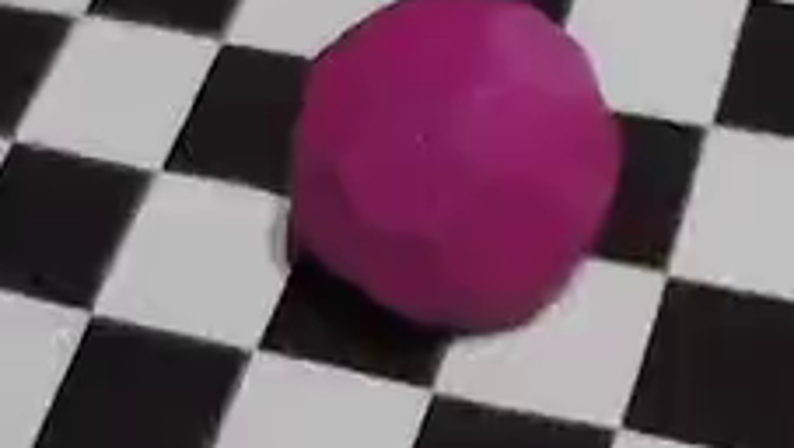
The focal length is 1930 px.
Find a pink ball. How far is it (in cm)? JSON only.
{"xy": [459, 155], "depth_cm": 18.0}
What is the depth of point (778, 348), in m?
0.201
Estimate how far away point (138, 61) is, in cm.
22.4
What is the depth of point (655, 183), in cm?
21.3
